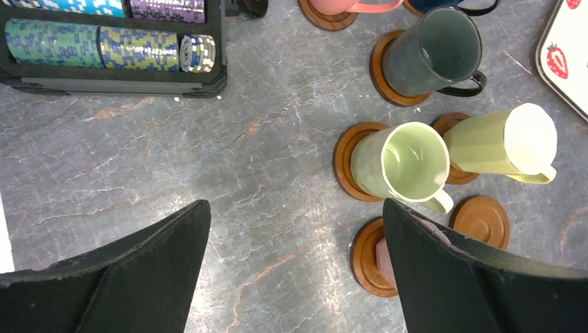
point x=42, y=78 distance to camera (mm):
274
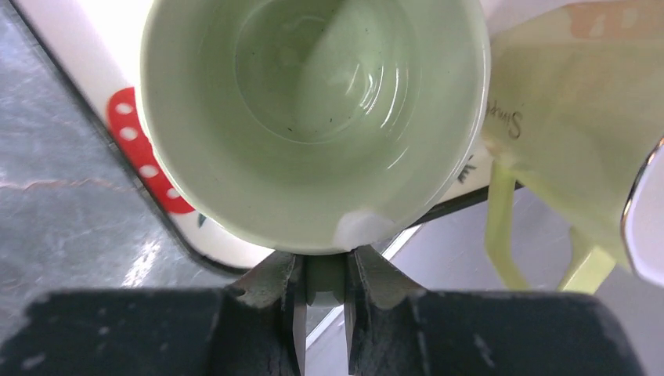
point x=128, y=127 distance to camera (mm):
165
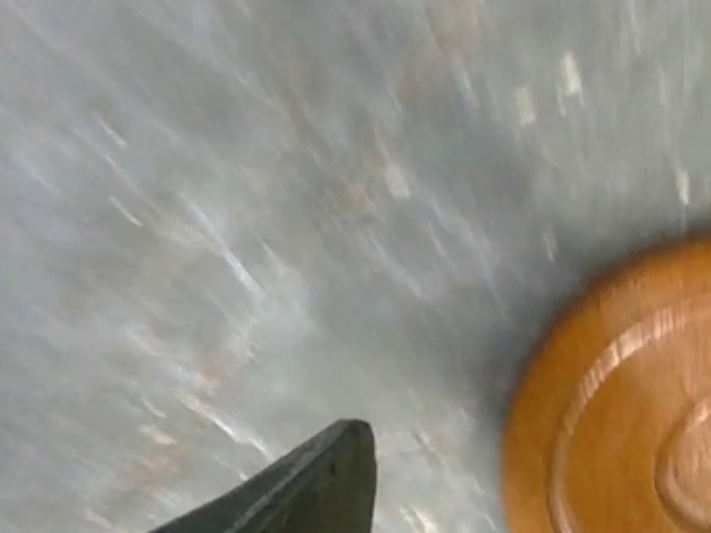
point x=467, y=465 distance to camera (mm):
207
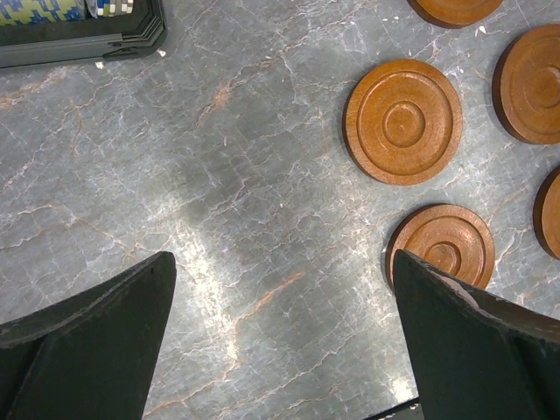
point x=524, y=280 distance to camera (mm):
382
